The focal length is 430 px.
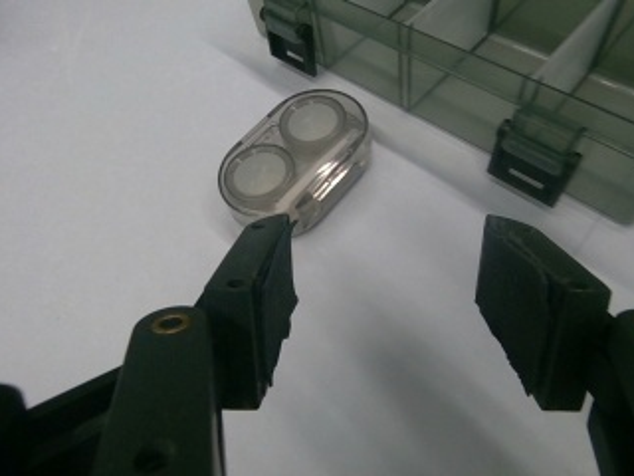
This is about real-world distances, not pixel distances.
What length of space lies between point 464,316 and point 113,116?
0.182 meters

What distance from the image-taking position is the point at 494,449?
0.114 m

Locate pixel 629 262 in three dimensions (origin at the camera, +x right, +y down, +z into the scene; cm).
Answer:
(10.2, 0.8, 13.2)

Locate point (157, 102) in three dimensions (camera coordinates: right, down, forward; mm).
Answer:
(-75, -65, 211)

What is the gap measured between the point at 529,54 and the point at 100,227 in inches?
7.74

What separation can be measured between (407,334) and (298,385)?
3.7cm

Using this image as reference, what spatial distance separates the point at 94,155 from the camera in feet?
0.654

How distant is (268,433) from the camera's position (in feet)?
0.419

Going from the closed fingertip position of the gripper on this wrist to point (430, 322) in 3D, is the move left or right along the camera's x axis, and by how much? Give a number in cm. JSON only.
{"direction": "right", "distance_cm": 1.8}

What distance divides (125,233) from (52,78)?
0.387 ft

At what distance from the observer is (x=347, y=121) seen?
6.27 inches

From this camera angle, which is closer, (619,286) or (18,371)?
(619,286)

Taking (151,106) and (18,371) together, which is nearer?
(18,371)

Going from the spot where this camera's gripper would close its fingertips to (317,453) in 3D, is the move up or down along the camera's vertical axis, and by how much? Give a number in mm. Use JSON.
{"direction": "down", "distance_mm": 55}

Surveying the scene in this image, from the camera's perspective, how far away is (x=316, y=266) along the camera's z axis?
0.152 metres

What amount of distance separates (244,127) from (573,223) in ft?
0.450

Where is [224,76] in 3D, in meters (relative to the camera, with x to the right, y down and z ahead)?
(-0.044, -0.078, 0.212)

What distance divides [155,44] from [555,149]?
20.6 centimetres

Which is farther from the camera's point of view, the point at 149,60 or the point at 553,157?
the point at 149,60

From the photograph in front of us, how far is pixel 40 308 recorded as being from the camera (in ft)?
0.538

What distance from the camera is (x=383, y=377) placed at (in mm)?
129

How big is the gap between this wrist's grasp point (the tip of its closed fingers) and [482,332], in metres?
0.045

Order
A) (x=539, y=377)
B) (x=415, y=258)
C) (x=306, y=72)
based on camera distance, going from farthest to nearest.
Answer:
(x=306, y=72)
(x=415, y=258)
(x=539, y=377)

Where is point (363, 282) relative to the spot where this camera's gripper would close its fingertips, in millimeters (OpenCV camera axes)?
(-2, 9, 34)

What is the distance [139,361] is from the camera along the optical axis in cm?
6.1

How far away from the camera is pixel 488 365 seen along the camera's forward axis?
4.92 inches

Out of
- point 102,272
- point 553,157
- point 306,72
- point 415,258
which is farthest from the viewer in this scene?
point 306,72
